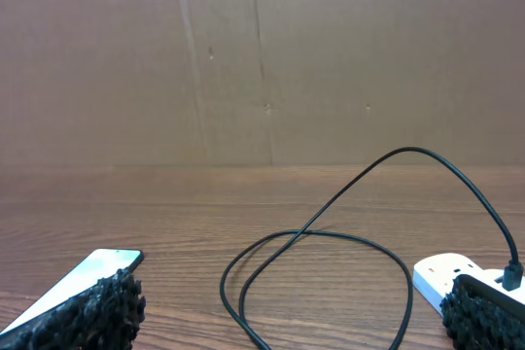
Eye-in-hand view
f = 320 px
How far does the phone at (105, 261) sit from the gripper fingertips?
Answer:
about 0.400 m
